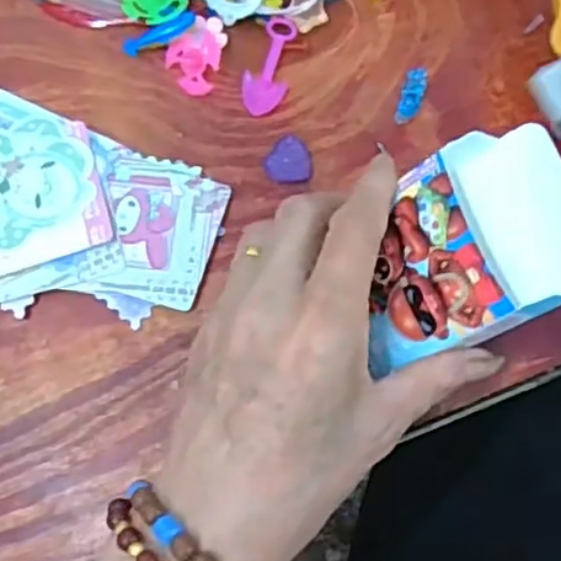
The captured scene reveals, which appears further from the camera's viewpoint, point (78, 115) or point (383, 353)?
point (78, 115)

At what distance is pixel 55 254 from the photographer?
35.1cm

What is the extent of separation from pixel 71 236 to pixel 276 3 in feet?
0.492

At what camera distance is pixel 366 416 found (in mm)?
255

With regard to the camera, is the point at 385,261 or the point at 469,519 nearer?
the point at 385,261

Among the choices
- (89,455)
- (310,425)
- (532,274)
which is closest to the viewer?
(310,425)

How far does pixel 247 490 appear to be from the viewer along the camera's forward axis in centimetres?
23.8

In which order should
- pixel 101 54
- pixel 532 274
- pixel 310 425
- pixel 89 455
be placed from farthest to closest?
pixel 101 54, pixel 89 455, pixel 532 274, pixel 310 425

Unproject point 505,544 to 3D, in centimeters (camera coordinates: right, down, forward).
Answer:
(14.7, 17.3, 47.5)

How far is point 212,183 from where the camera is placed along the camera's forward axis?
14.11 inches

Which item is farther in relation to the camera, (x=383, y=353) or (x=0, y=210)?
(x=0, y=210)

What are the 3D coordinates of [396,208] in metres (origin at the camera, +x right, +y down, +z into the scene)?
(0.044, -0.027, 0.278)

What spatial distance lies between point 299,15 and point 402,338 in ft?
0.589

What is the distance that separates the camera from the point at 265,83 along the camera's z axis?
0.365 meters

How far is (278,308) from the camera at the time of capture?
0.254m

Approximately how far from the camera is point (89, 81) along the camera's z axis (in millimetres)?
379

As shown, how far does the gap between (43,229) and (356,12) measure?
185 millimetres

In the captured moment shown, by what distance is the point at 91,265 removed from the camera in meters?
0.350

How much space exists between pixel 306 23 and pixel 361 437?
214mm

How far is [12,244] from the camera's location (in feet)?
1.158

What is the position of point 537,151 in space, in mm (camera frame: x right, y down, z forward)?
(92, -46, 263)

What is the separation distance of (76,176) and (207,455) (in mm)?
170

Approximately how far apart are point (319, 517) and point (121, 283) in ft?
0.509
